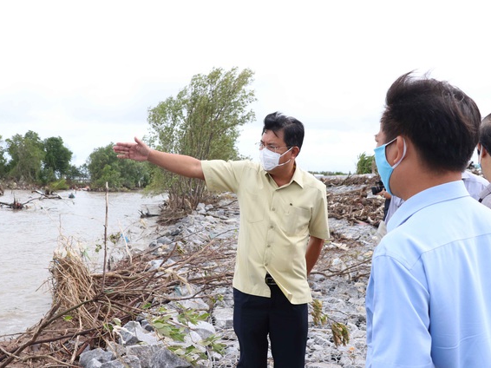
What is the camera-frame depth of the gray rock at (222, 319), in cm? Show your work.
Edges: (223, 307), (223, 328)
Physical size across the view ~ 19.9 cm
Apparent size = 328 - 307 = 21 px
Focal length ~ 440 px
Depth = focal length * physical size / apparent size = 440 * 19.9 / 21 = 417.0 cm
